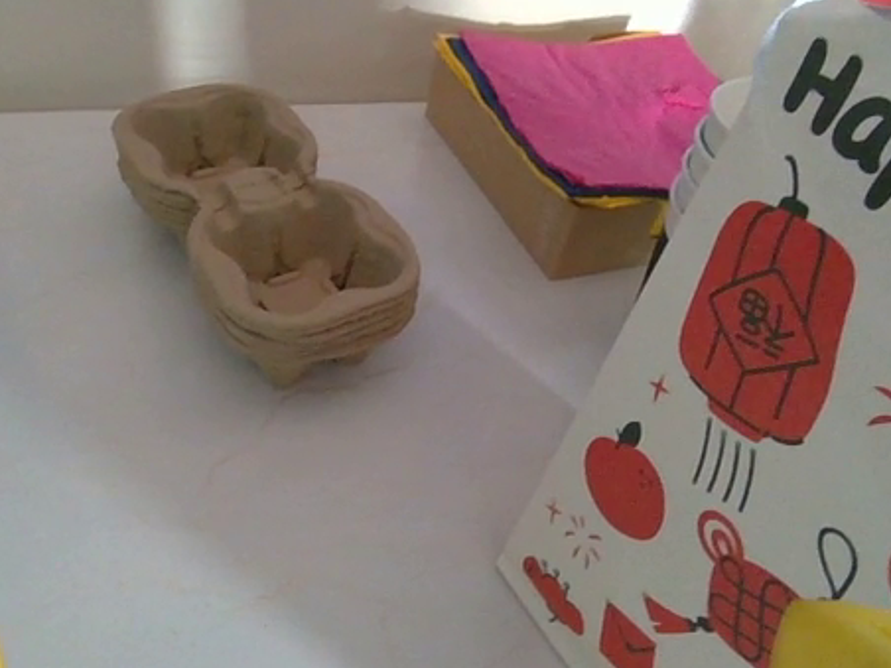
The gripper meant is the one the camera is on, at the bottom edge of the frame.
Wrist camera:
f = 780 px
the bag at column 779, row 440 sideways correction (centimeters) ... right by 10
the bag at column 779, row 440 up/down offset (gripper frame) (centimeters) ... down by 3
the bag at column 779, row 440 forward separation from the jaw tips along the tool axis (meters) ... 0.10
